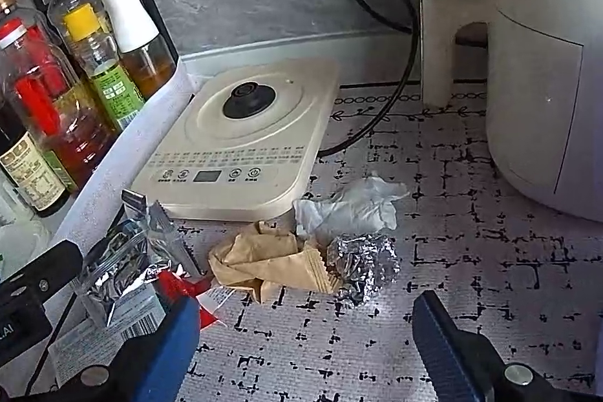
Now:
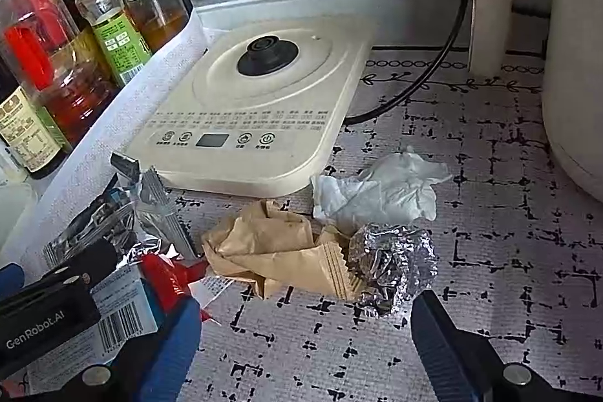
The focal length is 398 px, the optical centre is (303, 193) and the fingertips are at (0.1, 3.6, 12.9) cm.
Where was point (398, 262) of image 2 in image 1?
[365, 261]
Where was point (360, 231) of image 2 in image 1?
[335, 240]
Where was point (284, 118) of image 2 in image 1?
[267, 154]
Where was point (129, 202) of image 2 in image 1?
[141, 231]
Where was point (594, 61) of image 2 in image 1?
[521, 87]
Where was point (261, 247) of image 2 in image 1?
[257, 256]
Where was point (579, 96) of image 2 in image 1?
[512, 117]
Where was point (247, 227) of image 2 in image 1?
[245, 242]
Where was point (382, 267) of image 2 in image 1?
[353, 266]
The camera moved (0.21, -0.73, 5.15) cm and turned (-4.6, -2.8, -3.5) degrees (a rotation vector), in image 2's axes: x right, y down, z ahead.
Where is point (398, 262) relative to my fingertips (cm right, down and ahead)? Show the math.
In image 1: (365, 261)
Lens distortion: small
With the camera's turn undone = (365, 261) rotated by (4.6, 2.8, 3.5) degrees = (381, 233)
Parallax in y = 233 − 262 = -29 px
Pixels from centre = 233 − 193 = 40 px
Depth = (focal length × move down − pixels from centre × move ahead) / parallax = (398 × (-0.73) − 40 × 5.15) / (-29) = (-290.54 − 206) / (-29) = -496.54 / (-29) = 17.1 cm
Right of the camera ≈ 4.2 cm
Down from the camera ≈ 3.1 cm
Offset = (right, down, depth) − fingertips = (4.2, 3.1, 17.1) − (0.1, 3.6, 12.9) = (4.1, -0.5, 4.2) cm
Is that point where the fingertips would close? no
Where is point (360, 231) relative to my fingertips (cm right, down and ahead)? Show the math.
In image 1: (335, 240)
Lens distortion: small
With the camera's turn undone = (335, 240) rotated by (4.6, 2.8, 3.5) degrees = (352, 210)
Parallax in y = 210 − 231 = -21 px
Pixels from centre = 210 − 193 = 17 px
Depth = (focal length × move down − pixels from centre × move ahead) / parallax = (398 × (-0.73) − 17 × 5.15) / (-21) = (-290.54 − 87.55) / (-21) = -378.09 / (-21) = 18.0 cm
Right of the camera = (x − centre x) × depth / focal length = (360 − 303) × 18.0 / 398 = 2.6 cm
Down from the camera = (y − centre y) × depth / focal length = (231 − 193) × 18.0 / 398 = 1.7 cm
Offset = (right, down, depth) − fingertips = (2.6, 1.7, 18.0) − (0.1, 3.6, 12.9) = (2.5, -1.9, 5.1) cm
Is that point where the fingertips would close? no
